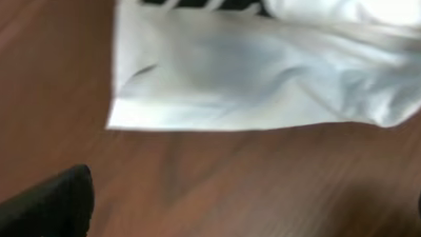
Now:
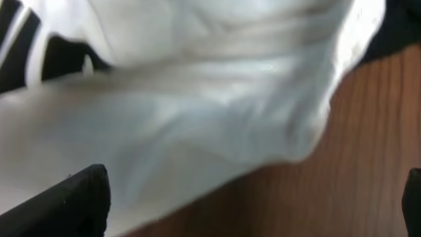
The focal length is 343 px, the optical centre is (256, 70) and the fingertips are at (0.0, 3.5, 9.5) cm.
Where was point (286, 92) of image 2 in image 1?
[392, 79]
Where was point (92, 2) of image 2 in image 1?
out of view
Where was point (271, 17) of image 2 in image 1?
[408, 27]
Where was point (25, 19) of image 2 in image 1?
out of view
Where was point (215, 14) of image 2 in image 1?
[369, 10]
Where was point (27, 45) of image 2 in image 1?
out of view
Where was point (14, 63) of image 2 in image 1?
out of view
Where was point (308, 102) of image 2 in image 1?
[413, 93]
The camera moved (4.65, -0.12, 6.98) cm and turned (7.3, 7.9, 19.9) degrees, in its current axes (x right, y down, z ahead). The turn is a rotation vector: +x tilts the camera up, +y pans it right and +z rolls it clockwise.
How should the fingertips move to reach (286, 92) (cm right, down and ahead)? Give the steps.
Same point in image 1: (392, 79)
Lens distortion: small
Without the rotation = (392, 79) rotated by (-7.3, -7.9, -19.9) degrees = (344, 84)
Shift in x = 344 - 286 = 58 px
Pixels from centre = 344 - 256 = 88 px
Depth = (focal length * move right - pixels from centre * move ahead) / shift = (343 * 4.65 - 88 * 6.98) / 58 = (1594.95 - 614.24) / 58 = 980.71 / 58 = 16.9 cm
Right of the camera = (x - centre x) * depth / focal length = (286 - 256) * 16.9 / 343 = 1.5 cm
Down from the camera = (y - centre y) * depth / focal length = (92 - 70) * 16.9 / 343 = 1.1 cm
Offset = (right, down, depth) - fingertips = (1.5, 1.1, 16.9) - (0.0, 3.5, 9.5) = (1.5, -2.4, 7.4) cm
Would the fingertips close on that exact spot? no
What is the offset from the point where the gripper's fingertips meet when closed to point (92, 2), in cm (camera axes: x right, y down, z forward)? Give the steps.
Same point in image 1: out of view, so can't triangulate
Depth by eye ~ 16.4 cm
Right of the camera = (x - centre x) * depth / focal length = (92 - 256) * 16.4 / 343 = -7.8 cm
Down from the camera = (y - centre y) * depth / focal length = (2 - 70) * 16.4 / 343 = -3.3 cm
Offset = (right, down, depth) - fingertips = (-7.8, -3.3, 16.4) - (0.0, 3.5, 9.5) = (-7.8, -6.8, 6.9) cm
Would the fingertips close on that exact spot? no
